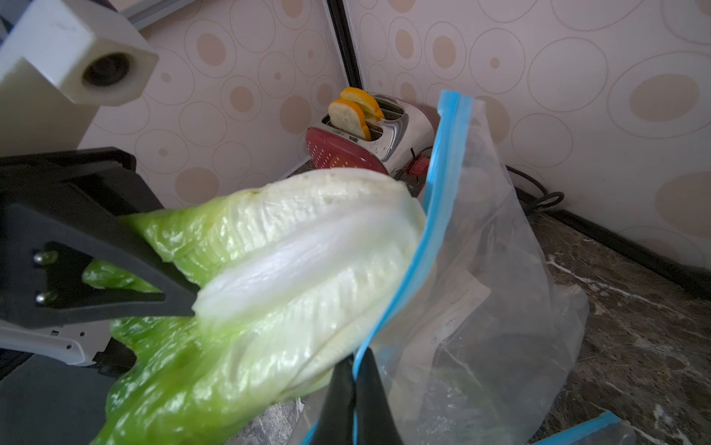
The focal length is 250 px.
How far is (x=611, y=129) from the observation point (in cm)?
36.9

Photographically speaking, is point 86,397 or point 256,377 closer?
point 256,377

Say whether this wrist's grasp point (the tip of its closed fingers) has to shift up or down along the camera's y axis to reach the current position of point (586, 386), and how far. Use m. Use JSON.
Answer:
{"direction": "down", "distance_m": 0.160}

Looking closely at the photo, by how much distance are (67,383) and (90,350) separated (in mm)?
342

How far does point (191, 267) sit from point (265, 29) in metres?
0.67

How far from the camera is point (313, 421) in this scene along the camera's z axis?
15.71 inches

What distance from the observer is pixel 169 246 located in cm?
11.7

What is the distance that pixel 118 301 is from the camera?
0.12 meters

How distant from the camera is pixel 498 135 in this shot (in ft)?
1.73

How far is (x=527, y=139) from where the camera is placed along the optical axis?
0.48 m

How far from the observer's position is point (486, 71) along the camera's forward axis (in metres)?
0.47

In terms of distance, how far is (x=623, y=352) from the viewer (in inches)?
13.63

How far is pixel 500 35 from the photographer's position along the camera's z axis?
0.41 m

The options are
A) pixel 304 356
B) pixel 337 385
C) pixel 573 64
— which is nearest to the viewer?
pixel 337 385

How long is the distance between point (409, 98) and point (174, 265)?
2.238 ft

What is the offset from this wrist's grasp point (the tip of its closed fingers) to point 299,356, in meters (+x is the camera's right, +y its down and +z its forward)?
(-0.022, -0.001, 0.003)

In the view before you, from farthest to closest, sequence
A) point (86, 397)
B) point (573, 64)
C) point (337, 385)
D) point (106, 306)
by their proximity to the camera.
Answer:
point (86, 397)
point (573, 64)
point (106, 306)
point (337, 385)

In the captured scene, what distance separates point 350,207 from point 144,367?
0.13 metres

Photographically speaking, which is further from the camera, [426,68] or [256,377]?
[426,68]

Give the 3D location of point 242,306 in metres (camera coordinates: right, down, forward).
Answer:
(-0.049, 0.035, 0.109)

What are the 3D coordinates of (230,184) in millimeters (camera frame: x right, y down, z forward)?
(-369, -102, 738)

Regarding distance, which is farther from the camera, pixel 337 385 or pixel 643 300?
pixel 643 300

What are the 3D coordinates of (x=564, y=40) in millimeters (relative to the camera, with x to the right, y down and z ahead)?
(299, -239, 353)

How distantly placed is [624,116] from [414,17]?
39.8 cm

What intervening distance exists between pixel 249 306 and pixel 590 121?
52.7 centimetres

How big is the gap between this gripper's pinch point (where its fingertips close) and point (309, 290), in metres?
0.03

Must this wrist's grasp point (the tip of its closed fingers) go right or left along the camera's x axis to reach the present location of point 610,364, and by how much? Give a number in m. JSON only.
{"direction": "right", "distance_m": 0.354}
